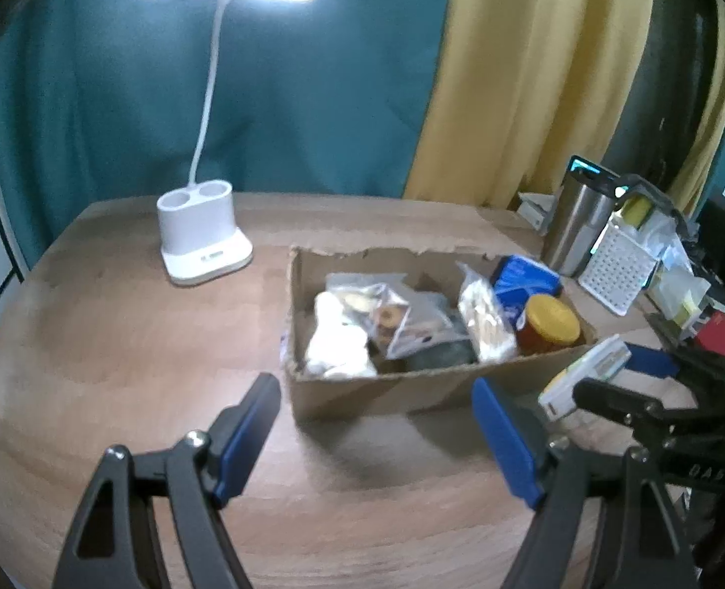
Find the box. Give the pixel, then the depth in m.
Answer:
[401, 389], 0.177 m

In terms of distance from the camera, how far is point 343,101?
0.381 m

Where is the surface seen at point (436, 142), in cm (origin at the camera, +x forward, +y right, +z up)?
(44.4, 11.8, 24.8)

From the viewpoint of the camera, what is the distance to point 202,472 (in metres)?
0.063

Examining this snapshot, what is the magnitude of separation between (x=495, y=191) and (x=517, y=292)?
1.153 ft

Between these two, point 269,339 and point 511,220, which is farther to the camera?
point 511,220

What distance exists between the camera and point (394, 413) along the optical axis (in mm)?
212

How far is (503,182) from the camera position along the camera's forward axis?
526 millimetres

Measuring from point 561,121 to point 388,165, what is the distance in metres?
0.389

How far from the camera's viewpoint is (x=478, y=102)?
0.387 metres

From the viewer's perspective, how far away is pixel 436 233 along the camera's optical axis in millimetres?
442

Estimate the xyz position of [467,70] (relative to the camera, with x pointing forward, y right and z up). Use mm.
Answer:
(347, 152, 337)

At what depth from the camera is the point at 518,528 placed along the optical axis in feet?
0.484

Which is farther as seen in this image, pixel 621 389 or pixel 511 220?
pixel 511 220

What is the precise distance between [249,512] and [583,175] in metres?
0.523

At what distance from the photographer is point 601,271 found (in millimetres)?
351

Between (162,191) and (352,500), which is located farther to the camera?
(162,191)

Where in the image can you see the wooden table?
(102, 337)

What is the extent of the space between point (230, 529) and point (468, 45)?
23.19 inches
